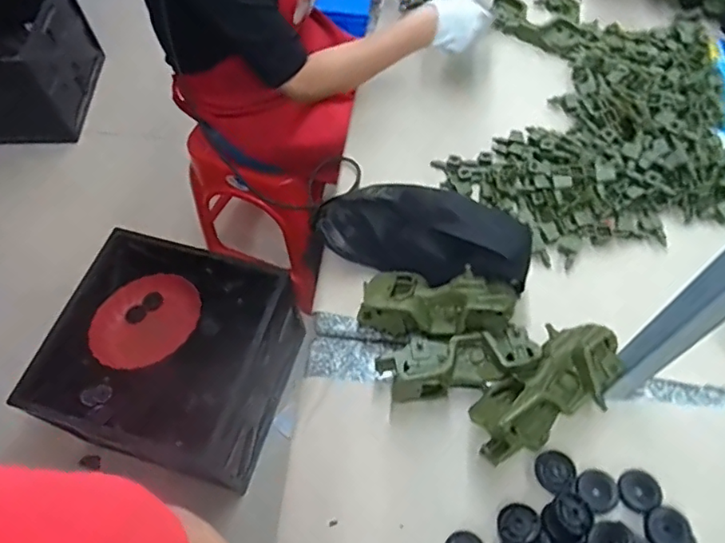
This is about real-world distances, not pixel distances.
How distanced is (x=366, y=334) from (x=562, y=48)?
63.8 centimetres

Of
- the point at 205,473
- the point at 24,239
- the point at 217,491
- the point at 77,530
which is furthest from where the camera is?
the point at 24,239

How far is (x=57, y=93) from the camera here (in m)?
1.867

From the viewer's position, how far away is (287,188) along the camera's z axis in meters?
1.134

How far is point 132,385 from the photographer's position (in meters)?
1.209

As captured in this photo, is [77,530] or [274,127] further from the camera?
[274,127]

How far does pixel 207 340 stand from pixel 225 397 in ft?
0.476

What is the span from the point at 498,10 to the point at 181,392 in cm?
100.5

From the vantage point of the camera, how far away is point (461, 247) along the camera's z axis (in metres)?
0.673

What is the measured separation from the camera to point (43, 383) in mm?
1166

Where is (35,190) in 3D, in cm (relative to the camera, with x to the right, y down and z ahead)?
(-125.6, -31.1, 211.6)

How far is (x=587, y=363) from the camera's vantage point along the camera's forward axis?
57.6cm

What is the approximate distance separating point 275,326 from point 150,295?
1.055 feet

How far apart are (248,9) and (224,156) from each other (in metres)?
0.379

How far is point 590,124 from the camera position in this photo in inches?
32.90

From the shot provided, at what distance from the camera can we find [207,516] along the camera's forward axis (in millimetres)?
1297

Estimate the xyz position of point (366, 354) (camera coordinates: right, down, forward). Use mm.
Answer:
(6, 106, 705)

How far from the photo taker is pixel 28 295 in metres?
2.232

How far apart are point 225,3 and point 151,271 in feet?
2.265

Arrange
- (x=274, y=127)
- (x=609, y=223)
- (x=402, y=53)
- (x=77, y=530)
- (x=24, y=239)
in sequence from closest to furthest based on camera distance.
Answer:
1. (x=77, y=530)
2. (x=609, y=223)
3. (x=402, y=53)
4. (x=274, y=127)
5. (x=24, y=239)

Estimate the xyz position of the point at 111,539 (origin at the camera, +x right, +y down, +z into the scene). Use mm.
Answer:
(-110, 117, 241)

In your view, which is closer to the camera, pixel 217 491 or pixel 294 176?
pixel 294 176

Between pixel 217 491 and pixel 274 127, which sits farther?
pixel 217 491
